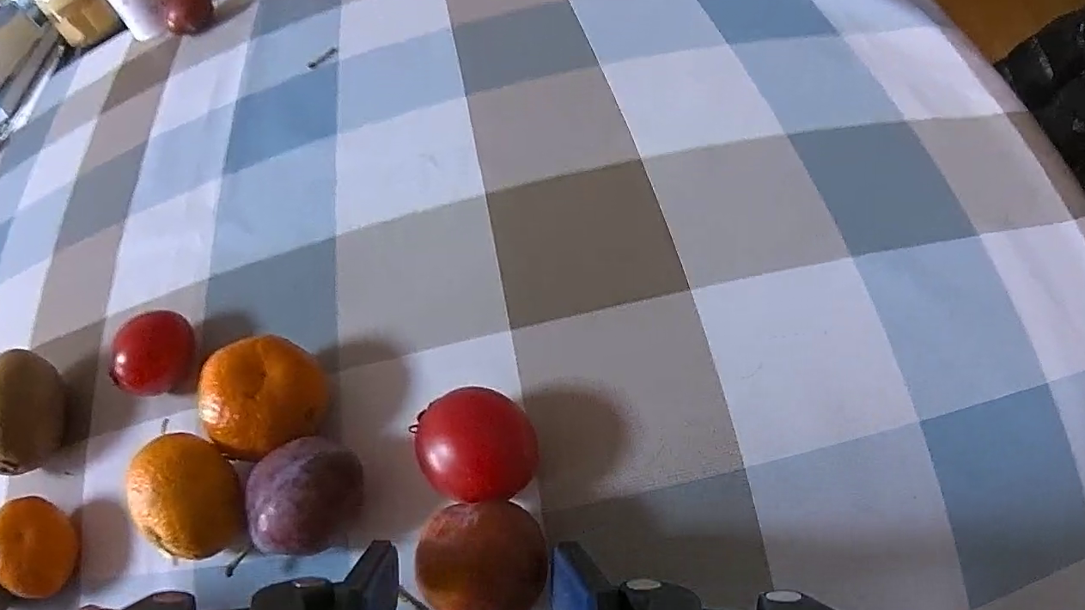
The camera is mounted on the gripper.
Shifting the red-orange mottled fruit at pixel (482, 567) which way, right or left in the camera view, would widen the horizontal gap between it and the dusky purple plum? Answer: Right.
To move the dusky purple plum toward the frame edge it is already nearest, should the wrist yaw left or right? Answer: Right.
